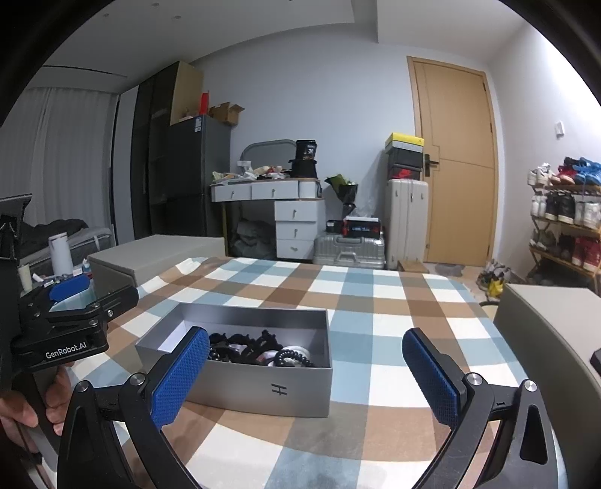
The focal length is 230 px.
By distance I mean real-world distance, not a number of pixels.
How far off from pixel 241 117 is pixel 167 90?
3.292 ft

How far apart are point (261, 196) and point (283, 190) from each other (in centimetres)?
18.9

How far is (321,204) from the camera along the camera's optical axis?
6.099 feet

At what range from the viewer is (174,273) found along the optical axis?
515mm

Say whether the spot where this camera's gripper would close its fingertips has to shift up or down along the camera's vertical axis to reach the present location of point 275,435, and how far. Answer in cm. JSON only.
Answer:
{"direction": "down", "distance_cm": 11.0}

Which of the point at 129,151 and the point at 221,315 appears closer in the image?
the point at 221,315

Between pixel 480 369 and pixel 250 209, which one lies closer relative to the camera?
pixel 480 369

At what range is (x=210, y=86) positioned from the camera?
2.010 meters

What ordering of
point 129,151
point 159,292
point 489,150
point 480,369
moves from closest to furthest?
point 480,369 → point 159,292 → point 489,150 → point 129,151

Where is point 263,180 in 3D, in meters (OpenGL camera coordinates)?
(-0.351, 0.647, -1.755)

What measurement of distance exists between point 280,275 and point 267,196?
1356mm

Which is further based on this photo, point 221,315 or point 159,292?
point 159,292

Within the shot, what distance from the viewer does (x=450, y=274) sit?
5.701ft

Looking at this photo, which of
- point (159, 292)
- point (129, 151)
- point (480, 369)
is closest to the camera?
point (480, 369)

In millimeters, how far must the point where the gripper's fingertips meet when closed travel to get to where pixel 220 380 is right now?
102

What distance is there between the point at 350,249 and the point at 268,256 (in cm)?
80.3

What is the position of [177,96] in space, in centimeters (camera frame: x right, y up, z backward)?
(-140.4, 178.4, -174.1)

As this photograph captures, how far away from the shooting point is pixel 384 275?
0.530 meters

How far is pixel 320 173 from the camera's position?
2.061 meters

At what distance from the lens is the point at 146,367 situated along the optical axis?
169 millimetres

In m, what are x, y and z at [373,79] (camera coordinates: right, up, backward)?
(0.635, 1.758, -1.657)

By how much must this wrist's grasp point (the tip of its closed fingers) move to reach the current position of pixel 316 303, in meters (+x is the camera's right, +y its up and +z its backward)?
(0.014, -0.036, -0.272)

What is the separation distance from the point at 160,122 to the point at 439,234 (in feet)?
10.334

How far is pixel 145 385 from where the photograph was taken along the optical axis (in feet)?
0.187

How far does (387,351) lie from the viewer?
265 millimetres

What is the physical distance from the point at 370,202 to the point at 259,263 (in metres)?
1.315

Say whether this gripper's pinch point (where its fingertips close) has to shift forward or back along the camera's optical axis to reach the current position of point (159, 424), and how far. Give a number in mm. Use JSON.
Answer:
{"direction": "back", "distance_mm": 78}
